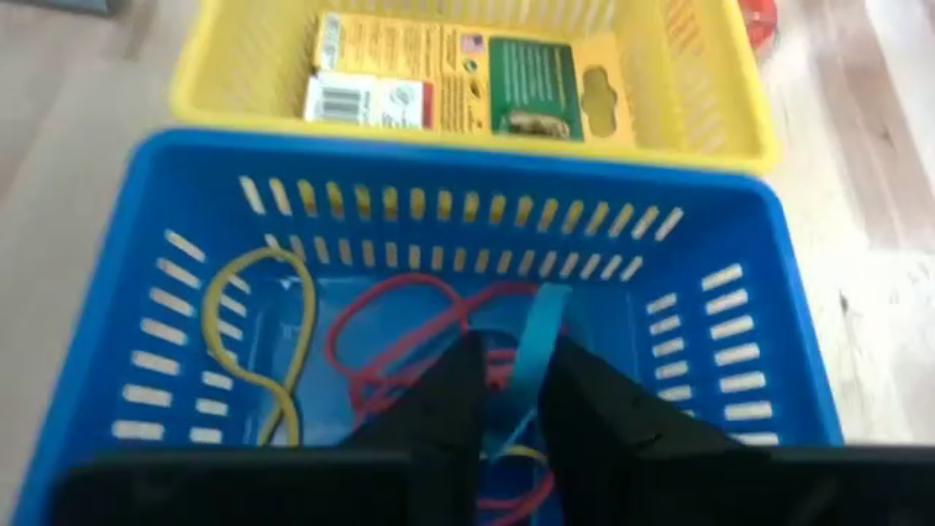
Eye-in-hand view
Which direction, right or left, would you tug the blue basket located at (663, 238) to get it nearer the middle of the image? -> left
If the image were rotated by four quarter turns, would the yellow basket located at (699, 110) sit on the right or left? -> right
